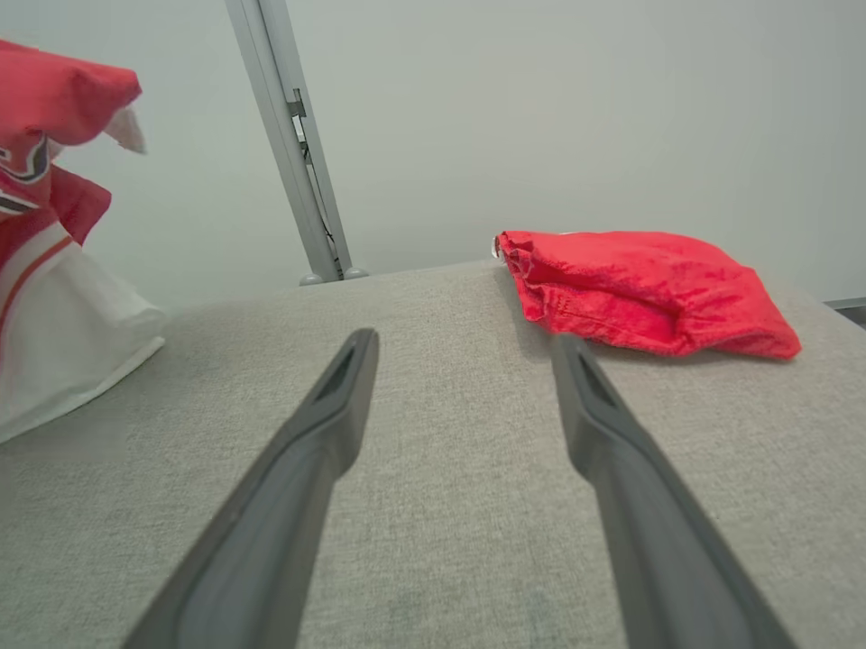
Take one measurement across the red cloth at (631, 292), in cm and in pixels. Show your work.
Real size ≈ 15.0 cm
Edges: (517, 290), (768, 296)
Apparent size = √((768 − 517)² + (296 − 290)²) = 251 px
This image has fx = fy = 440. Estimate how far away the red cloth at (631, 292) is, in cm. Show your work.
Depth = focal length × real size / apparent size = 440 × 15.0 / 251 = 26.3 cm
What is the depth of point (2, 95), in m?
0.161
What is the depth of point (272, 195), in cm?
61.1
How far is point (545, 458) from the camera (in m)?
0.204
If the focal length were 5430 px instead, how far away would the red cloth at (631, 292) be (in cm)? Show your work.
Depth = focal length × real size / apparent size = 5430 × 15.0 / 251 = 324.5 cm
